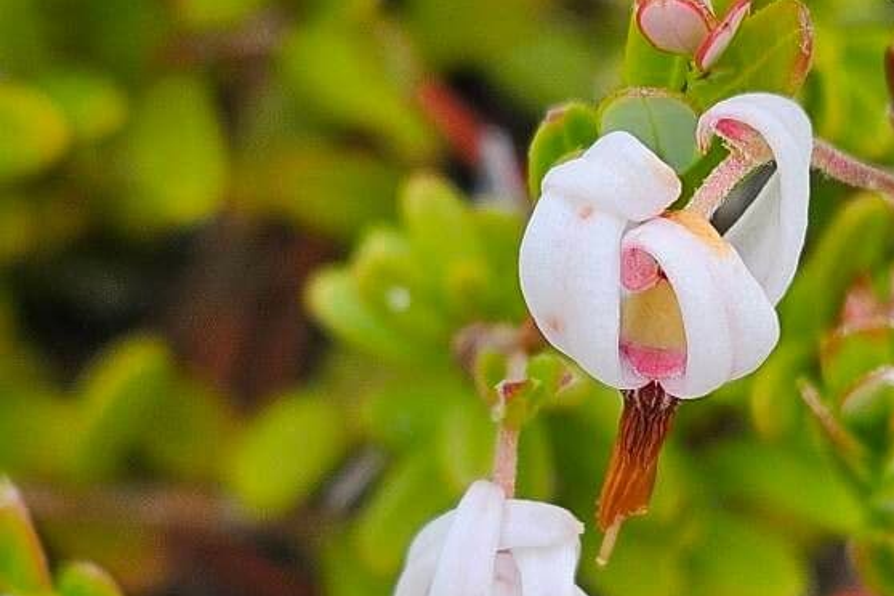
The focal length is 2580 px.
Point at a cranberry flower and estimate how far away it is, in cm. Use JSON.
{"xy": [665, 273], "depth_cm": 6.1}
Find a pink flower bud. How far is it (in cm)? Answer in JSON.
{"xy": [689, 5], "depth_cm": 6.5}
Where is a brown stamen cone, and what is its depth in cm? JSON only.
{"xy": [633, 459], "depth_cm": 6.6}
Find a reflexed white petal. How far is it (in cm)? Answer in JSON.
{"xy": [590, 249], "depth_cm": 6.0}
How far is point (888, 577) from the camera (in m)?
0.086
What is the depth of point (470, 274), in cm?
9.1
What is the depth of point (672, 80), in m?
0.068
